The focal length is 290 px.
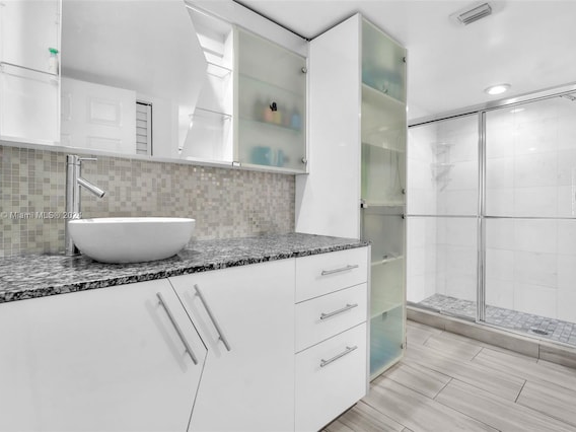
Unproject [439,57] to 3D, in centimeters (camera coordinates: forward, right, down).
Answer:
(214, 107, -113)

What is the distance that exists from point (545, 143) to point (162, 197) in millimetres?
3171

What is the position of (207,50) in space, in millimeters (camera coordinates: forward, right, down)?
(1571, -437, -893)

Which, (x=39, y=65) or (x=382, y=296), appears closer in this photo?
(x=39, y=65)

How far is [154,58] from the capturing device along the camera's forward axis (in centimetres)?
139

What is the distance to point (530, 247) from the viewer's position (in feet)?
9.35

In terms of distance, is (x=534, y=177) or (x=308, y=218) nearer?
(x=308, y=218)

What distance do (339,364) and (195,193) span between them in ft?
3.85

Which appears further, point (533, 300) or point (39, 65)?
point (533, 300)

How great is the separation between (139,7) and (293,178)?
1.28 meters

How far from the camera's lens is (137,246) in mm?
929

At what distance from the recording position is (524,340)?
2.31 metres

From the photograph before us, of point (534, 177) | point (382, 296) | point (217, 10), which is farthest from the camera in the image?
point (534, 177)

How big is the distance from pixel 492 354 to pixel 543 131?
1.95 m

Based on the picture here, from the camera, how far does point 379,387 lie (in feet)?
6.00

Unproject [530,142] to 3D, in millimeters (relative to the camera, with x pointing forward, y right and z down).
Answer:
(2750, 2185, -663)

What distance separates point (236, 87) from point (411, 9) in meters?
1.07

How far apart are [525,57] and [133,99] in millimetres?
2518

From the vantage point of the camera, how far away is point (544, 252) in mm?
2793

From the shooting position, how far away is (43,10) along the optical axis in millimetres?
1144

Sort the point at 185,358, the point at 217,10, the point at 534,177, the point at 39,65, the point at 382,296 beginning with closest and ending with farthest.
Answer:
the point at 185,358 < the point at 39,65 < the point at 217,10 < the point at 382,296 < the point at 534,177

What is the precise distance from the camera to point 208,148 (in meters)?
1.61

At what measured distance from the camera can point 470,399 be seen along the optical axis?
5.72 ft
